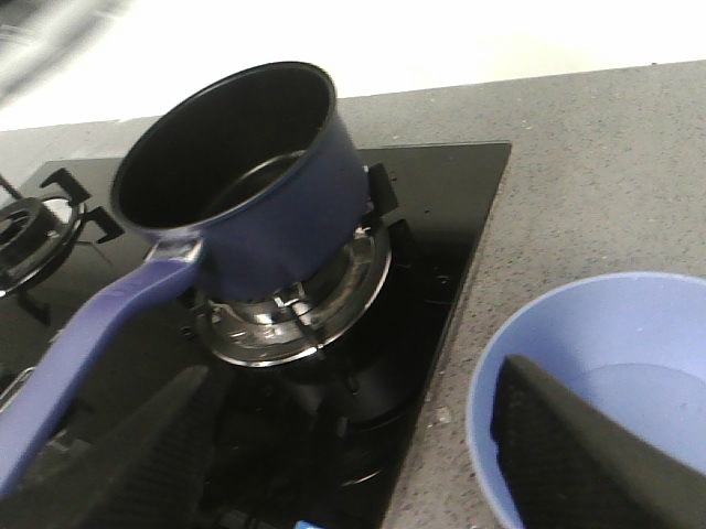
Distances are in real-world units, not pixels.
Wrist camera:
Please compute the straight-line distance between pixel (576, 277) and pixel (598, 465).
31.5 cm.

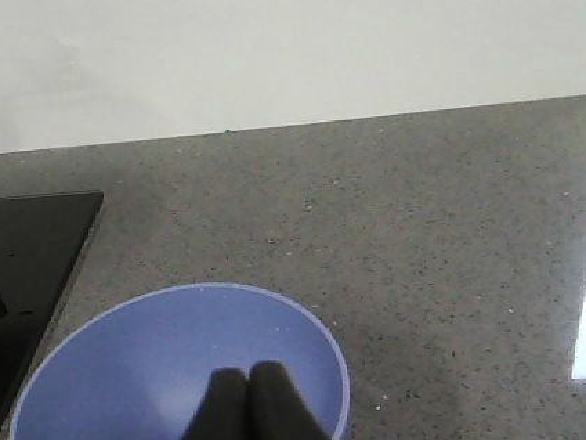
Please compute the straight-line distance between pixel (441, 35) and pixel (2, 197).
41.8 cm.

